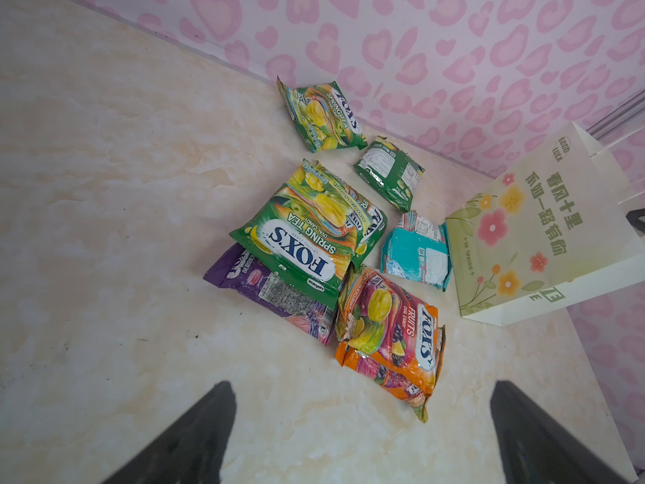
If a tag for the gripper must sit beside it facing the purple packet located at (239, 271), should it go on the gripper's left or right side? left
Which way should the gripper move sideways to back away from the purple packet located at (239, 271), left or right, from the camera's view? right
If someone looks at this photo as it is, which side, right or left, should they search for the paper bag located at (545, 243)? right
